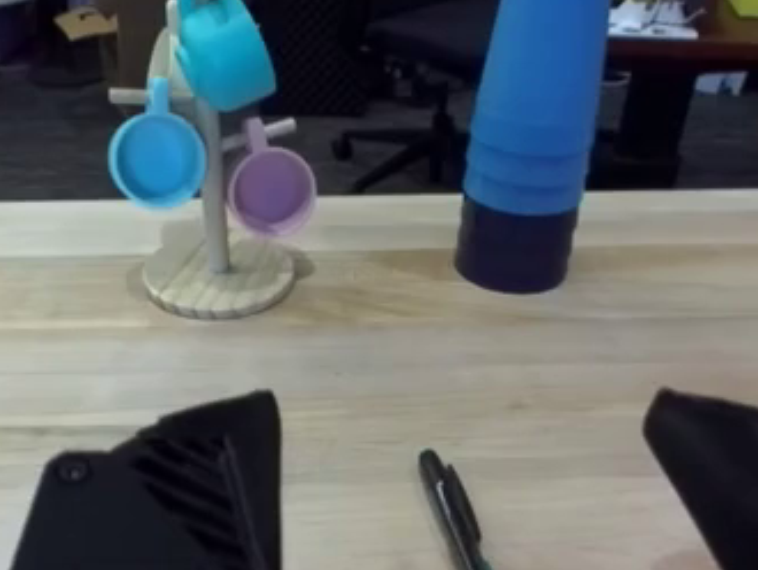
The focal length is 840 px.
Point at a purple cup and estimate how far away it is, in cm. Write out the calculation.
Pixel: (274, 185)
Edge pixels: (235, 170), (315, 191)
Size in pixels = sqrt((315 - 235)^2 + (191 - 170)^2) = 83 px
Physical size ≈ 5.4 cm
Distance = focal length * physical size / size in pixels = 840 * 5.4 / 83 = 54.7 cm
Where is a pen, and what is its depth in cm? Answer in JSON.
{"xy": [437, 474], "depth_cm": 40.2}
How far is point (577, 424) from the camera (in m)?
0.444
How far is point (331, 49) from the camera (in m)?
3.085
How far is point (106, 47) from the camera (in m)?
3.212
